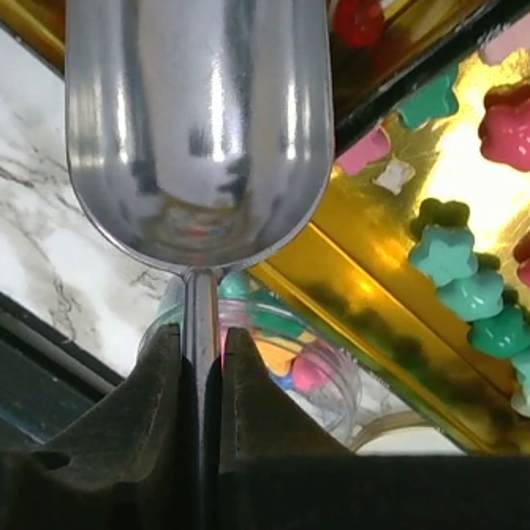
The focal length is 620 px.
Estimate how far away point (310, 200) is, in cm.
12.2
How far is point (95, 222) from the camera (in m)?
0.123
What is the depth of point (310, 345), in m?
0.230
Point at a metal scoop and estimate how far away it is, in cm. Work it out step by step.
Location: (201, 111)
Opposite edges: (70, 174), (328, 174)
Apparent size = 328 - 70 = 258 px
Real size ~ 5.1 cm
Depth = focal length * real size / apparent size = 620 * 5.1 / 258 = 12.3 cm
